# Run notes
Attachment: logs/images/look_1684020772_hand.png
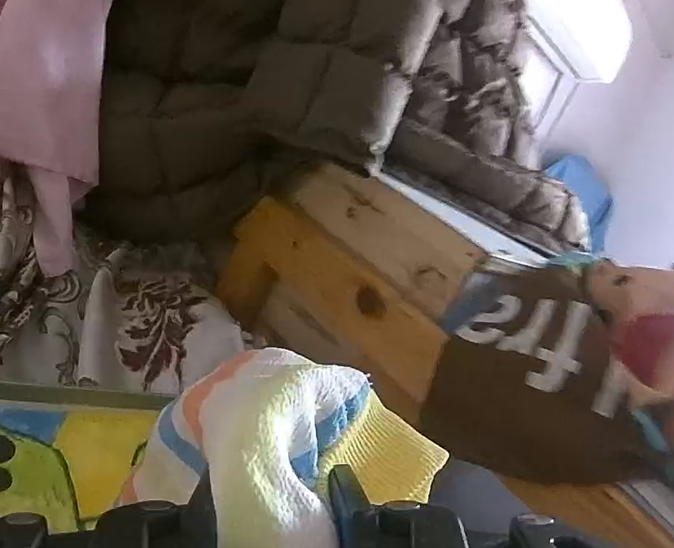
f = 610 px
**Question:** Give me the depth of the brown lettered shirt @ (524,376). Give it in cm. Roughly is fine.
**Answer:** 41

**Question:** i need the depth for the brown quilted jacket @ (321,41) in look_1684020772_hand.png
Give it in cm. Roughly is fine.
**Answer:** 51

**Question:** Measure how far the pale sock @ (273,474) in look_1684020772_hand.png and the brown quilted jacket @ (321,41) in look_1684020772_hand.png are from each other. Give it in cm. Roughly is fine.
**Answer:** 46

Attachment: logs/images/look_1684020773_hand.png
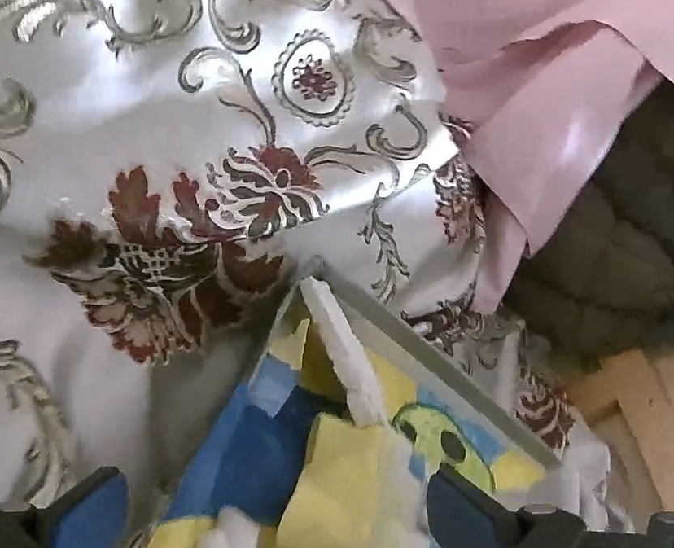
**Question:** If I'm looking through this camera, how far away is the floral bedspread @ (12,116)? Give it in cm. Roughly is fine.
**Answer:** 23

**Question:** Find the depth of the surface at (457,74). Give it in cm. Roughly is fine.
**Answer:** 72

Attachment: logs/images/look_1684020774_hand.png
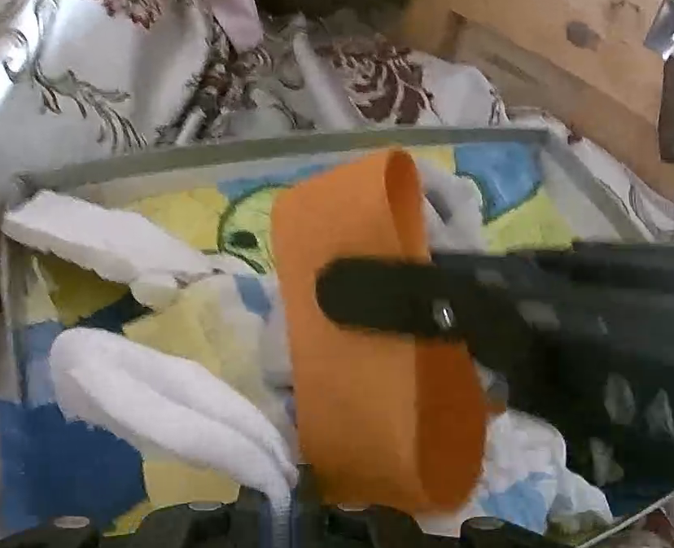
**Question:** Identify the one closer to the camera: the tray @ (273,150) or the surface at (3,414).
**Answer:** surface at (3,414)

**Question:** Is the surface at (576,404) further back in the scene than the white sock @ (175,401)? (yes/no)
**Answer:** no

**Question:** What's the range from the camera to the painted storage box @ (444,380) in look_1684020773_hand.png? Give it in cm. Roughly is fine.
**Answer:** 42

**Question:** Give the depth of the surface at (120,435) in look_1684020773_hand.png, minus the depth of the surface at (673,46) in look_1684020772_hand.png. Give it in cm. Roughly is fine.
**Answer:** -221

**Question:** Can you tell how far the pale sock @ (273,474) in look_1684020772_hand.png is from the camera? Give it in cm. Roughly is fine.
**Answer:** 11

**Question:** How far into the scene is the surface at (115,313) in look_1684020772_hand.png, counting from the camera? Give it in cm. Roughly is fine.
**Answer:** 51

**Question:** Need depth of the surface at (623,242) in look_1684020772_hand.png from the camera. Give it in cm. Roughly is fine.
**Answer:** 252

